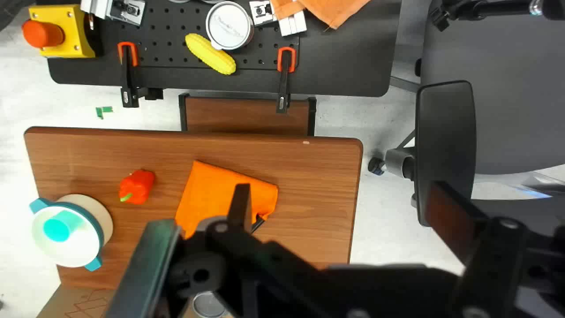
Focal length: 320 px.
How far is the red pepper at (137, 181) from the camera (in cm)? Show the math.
True size ≈ 6.0 cm
Edges: (133, 203), (140, 169)
Apparent size = sqrt((140 - 133)^2 + (203 - 169)^2) = 35 px
Depth = focal length * true size / apparent size = 320 * 6.0 / 35 = 54.9 cm
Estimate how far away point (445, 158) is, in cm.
54.3
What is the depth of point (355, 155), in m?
0.547
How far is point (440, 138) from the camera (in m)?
0.532
